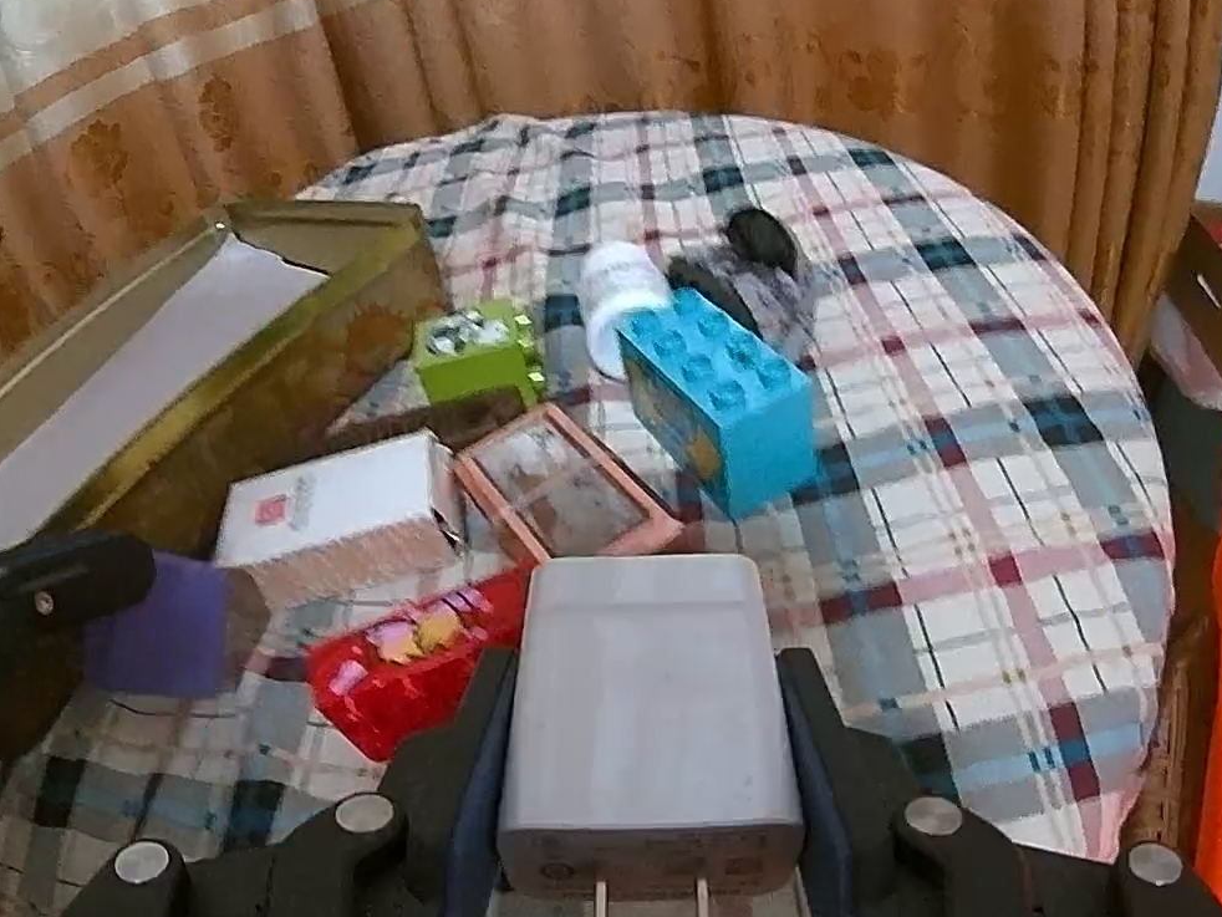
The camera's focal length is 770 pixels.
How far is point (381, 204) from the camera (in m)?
0.325
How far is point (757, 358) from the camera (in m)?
0.217
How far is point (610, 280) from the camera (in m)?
0.268
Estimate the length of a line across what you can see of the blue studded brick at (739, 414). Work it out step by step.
Real size ≈ 7.2 cm
Opposite edges: (643, 311), (802, 483)
Apparent size = √((802 − 643)² + (483 − 311)²) = 234 px
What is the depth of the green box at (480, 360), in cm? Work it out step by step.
Real size ≈ 4.3 cm
Opposite edges: (419, 377), (536, 345)
Apparent size = √((536 − 419)² + (377 − 345)²) = 121 px
Distance from the camera = focal length × real size ÷ apparent size = 770 × 4.3 ÷ 121 = 27.4 cm
